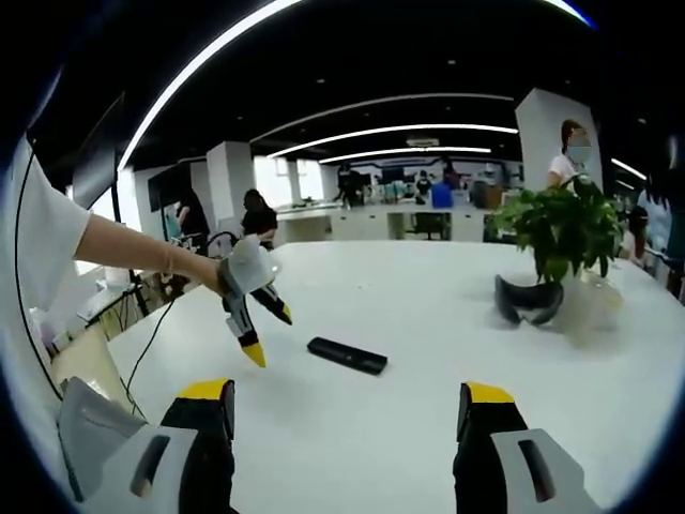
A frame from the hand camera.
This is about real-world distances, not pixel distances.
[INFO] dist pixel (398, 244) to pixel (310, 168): 174.6 inches
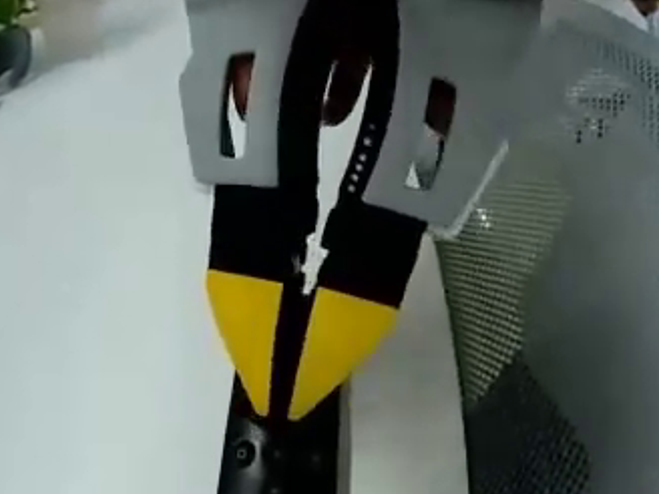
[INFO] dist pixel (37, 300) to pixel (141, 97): 9.7 inches
